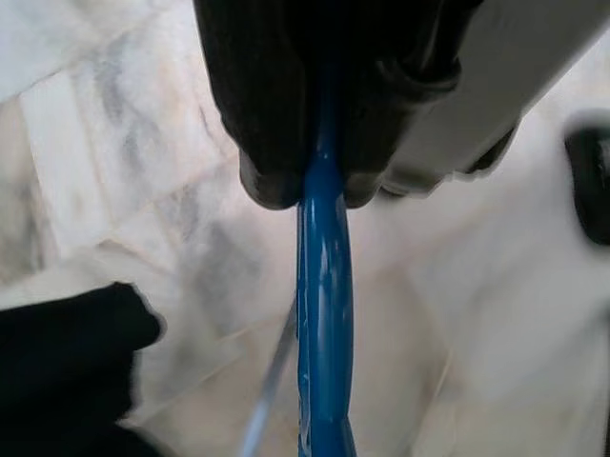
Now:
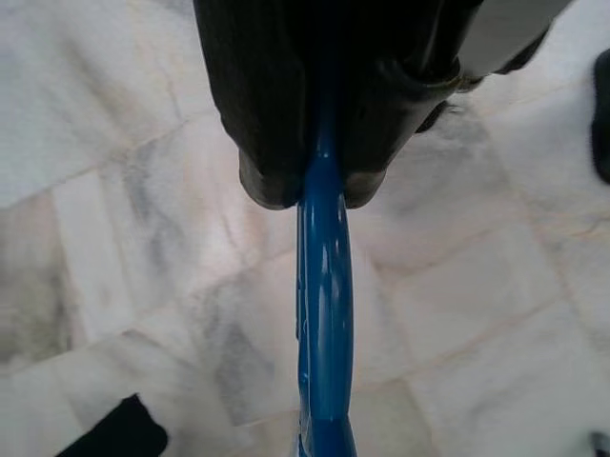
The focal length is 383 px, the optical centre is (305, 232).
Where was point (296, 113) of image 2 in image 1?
on the gripper
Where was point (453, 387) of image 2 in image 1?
[453, 272]
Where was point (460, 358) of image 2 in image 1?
[459, 238]
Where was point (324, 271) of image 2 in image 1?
moved
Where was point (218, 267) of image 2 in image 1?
[196, 161]
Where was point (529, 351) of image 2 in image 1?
[533, 224]
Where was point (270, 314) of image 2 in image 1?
[252, 208]
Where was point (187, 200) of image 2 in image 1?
[162, 93]
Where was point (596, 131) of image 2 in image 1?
out of view
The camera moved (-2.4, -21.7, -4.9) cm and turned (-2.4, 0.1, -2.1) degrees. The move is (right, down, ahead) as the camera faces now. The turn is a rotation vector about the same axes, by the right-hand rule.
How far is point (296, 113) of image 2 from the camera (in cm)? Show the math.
Same point in image 1: it moves with the camera, so can't triangulate
Estimated depth ≈ 6.5 cm
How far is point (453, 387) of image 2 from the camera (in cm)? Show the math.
Same point in image 1: (453, 272)
Lens distortion: small
With the camera's turn undone = (453, 272) rotated by (2.4, -0.1, 2.1) degrees = (450, 261)
Disparity in y = 261 - 387 = -126 px
Pixels from centre = 261 - 232 = 29 px
Depth = (focal length * move down - pixels from centre * move ahead) / disparity = (383 * (-21.7) - 29 * (-4.9)) / (-126) = (-8311.1 - (-142.1)) / (-126) = -8169 / (-126) = 64.8 cm
